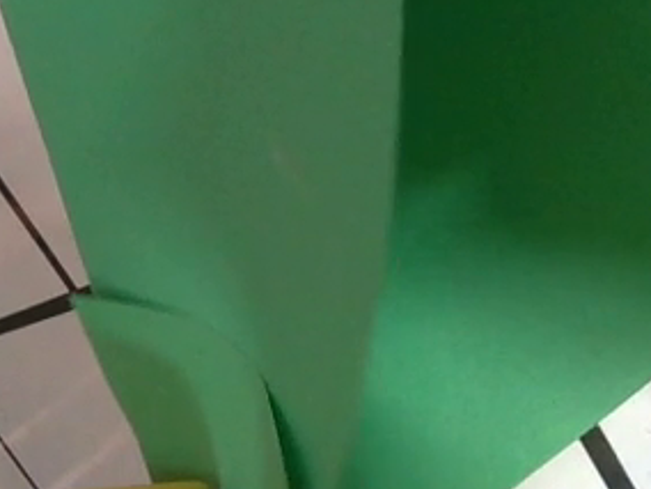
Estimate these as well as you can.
The spot at pixel [85, 230] appears at a camera distance of 15.4 cm.
The spot at pixel [516, 237] has a depth from the camera of 9.5 cm.
Measured from the camera, the spot at pixel [74, 164] is 14.5 cm away.
The vector from the spot at pixel [35, 136] to the spot at pixel [152, 115] has a length of 4.4 cm.
The spot at pixel [269, 269] lies at a distance from the spot at pixel [516, 237] of about 3.6 cm.
Seen from the camera, of the spot at pixel [35, 136] and the spot at pixel [269, 269] the further one is the spot at pixel [35, 136].
